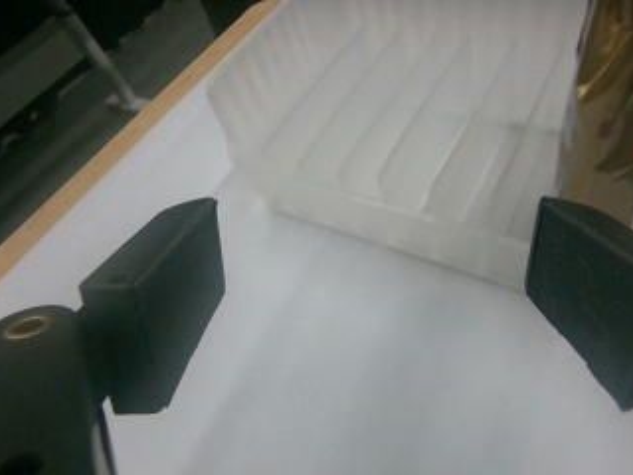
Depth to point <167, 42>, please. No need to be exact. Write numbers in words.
Two hundred twelve centimetres

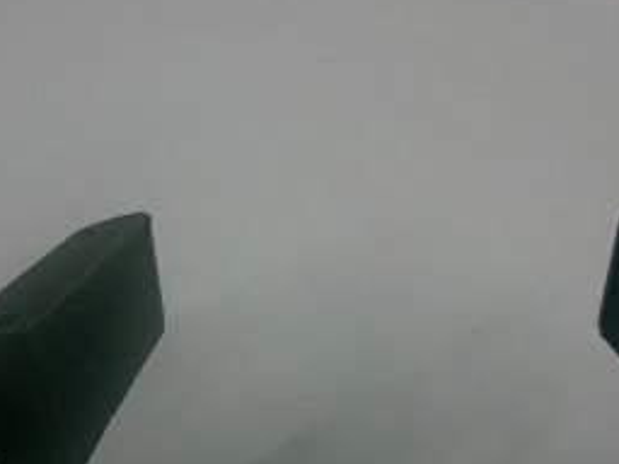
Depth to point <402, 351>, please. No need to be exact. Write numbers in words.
Fifteen centimetres

